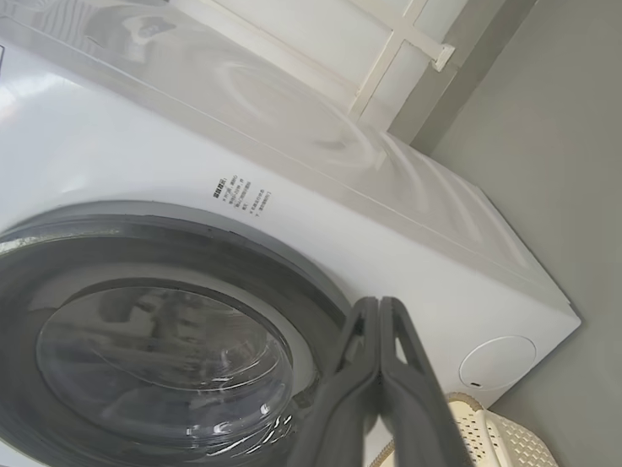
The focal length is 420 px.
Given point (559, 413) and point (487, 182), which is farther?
point (487, 182)

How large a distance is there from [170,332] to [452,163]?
833 mm

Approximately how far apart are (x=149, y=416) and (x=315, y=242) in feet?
1.20

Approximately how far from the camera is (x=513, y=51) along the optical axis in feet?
3.42

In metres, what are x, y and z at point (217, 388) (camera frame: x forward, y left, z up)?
(0.555, 0.126, -0.209)

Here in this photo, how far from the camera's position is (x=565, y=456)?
45.4 centimetres

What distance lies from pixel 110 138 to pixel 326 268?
226 mm

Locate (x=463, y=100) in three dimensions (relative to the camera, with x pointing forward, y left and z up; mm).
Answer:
(1147, -424, 372)

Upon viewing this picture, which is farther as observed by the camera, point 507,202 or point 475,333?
point 507,202

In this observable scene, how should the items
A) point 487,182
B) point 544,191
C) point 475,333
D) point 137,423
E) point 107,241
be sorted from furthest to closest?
1. point 487,182
2. point 544,191
3. point 137,423
4. point 475,333
5. point 107,241

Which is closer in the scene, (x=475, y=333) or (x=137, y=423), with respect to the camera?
(x=475, y=333)

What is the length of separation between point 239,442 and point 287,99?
19.22 inches

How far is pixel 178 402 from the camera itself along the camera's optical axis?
0.57 metres

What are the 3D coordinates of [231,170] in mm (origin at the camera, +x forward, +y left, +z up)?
(397, 71, 56)

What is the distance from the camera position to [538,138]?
0.79m

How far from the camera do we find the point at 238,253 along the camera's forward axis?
39.7 cm

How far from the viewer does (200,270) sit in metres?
0.40

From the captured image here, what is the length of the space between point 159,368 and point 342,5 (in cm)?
111.5

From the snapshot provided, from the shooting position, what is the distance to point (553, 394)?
1.674 ft

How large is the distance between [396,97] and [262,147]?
1046 mm

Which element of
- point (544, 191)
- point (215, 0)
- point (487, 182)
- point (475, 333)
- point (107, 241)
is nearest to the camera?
point (107, 241)

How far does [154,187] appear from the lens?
40.3cm

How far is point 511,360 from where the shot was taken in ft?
1.68
